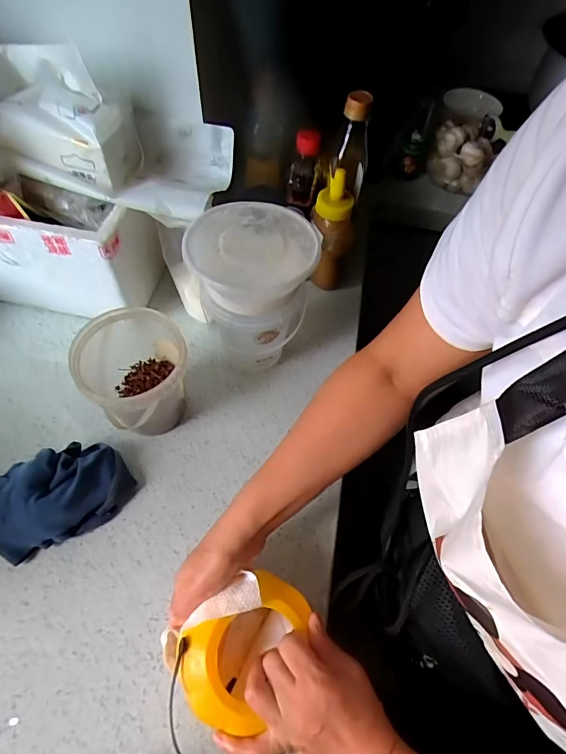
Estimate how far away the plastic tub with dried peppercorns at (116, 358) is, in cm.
50.4
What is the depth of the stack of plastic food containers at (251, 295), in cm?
53.4
